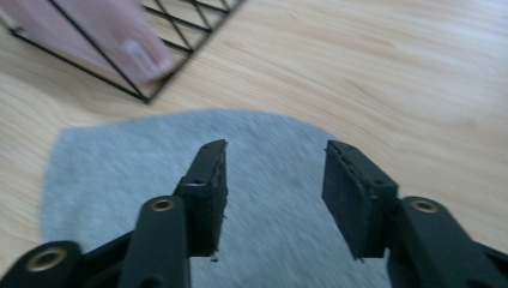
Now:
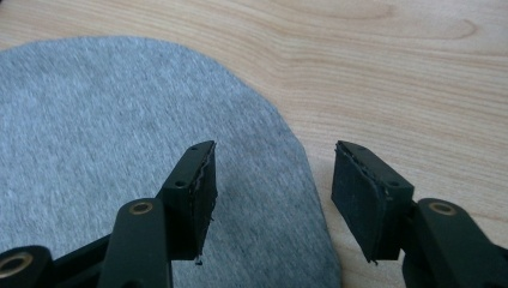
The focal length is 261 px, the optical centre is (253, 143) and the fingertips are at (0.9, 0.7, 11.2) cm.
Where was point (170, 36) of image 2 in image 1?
[305, 117]
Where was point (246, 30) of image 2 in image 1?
[354, 118]
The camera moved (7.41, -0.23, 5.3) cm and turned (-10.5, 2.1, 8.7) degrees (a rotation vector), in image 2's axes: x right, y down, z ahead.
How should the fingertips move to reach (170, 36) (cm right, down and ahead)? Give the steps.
In image 1: (305, 117)
Lens distortion: small
Without the rotation = (305, 117) rotated by (10.5, -2.1, -8.7) degrees = (289, 61)
Disparity in x = 289 - 170 = 119 px
Pixels from centre = 289 - 253 = 36 px
Depth = (focal length × move right - pixels from centre × move ahead) / disparity = (261 × 7.41 - 36 × 5.3) / 119 = (1934.01 - 190.8) / 119 = 1743.21 / 119 = 14.6 cm
Right of the camera = (x - centre x) × depth / focal length = (170 - 253) × 14.6 / 261 = -4.6 cm
Down from the camera = (y - centre y) × depth / focal length = (36 - 143) × 14.6 / 261 = -6.0 cm
From the fingertips = (right, down, depth) - fingertips = (-4.6, -6.0, 14.6) - (0.9, 0.7, 11.2) = (-5.5, -6.7, 3.4) cm
Between the fingers? no
